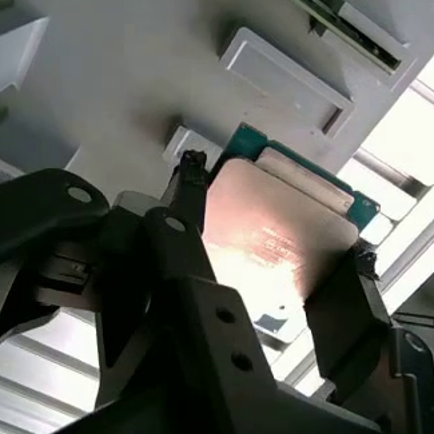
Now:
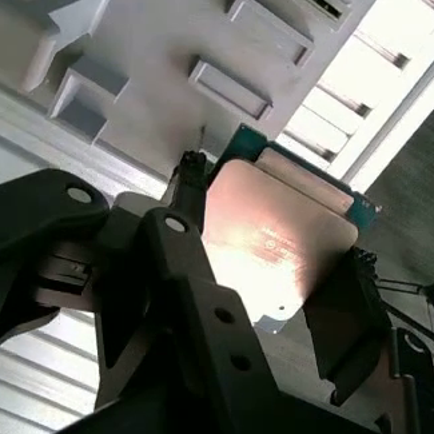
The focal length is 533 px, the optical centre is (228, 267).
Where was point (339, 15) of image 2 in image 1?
[396, 64]
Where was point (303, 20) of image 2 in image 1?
[337, 69]
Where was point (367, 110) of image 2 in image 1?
[418, 186]
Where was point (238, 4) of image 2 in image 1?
[237, 45]
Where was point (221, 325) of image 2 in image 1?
on the gripper
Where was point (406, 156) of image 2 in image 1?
hidden
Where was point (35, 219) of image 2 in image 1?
on the gripper
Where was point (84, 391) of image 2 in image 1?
out of view
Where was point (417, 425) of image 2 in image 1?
on the gripper
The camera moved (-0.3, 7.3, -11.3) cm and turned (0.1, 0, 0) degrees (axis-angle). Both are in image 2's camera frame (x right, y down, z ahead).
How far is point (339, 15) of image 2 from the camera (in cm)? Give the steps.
Match in image 1: (396, 64)
Lens distortion: small
Corrected for the turn = (396, 64) rotated by (-0.1, 0, 0) degrees = (396, 65)
Shift in x = 396 - 339 = 57 px
Pixels from centre = 396 - 228 = 168 px
Depth = (focal length * move right - pixels from centre * move ahead) / shift = (533 * (-0.3) - 168 * (-11.3)) / 57 = (-159.9 - (-1898.4)) / 57 = 1738.5 / 57 = 30.5 cm
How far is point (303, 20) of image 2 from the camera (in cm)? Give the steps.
Match in image 1: (337, 69)
Lens distortion: small
Corrected for the turn = (337, 69) rotated by (-0.1, 0, 0) degrees = (337, 70)
Shift in y = 70 - 20 = 50 px
Pixels from centre = 70 - 267 = -197 px
Depth = (focal length * move down - pixels from centre * move ahead) / shift = (533 * 7.3 - (-197) * (-11.3)) / 50 = (3890.9 - 2226.1) / 50 = 1664.8 / 50 = 33.3 cm
